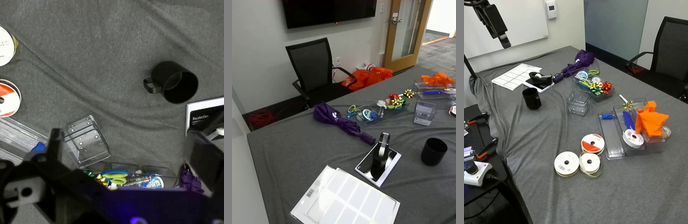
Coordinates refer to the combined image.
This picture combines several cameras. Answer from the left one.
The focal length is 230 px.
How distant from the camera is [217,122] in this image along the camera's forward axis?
0.71m

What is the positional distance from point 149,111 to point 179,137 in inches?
5.73

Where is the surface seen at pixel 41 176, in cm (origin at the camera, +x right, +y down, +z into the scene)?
(-3.2, 2.9, 10.1)

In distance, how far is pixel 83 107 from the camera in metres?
0.65

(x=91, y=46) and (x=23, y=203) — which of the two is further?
(x=91, y=46)

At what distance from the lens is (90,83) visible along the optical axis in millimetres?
622

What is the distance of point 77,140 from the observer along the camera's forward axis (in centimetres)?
68.6

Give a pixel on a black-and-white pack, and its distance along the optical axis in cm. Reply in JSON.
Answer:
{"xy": [208, 108], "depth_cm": 72.1}

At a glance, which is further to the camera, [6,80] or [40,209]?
[6,80]

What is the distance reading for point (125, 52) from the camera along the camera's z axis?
1.957 ft

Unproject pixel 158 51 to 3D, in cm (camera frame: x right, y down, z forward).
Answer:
(11.8, -15.7, 61.1)

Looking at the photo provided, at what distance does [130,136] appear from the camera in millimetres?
730

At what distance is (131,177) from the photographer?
0.79 meters

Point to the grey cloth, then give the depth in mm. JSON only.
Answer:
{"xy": [87, 37], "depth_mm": 562}

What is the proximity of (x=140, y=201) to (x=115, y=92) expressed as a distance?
566mm

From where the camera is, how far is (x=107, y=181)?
795 millimetres

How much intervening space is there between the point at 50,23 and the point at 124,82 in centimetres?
24.5

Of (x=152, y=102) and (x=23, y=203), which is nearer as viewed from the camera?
(x=23, y=203)

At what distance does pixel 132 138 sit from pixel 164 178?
21.9 cm
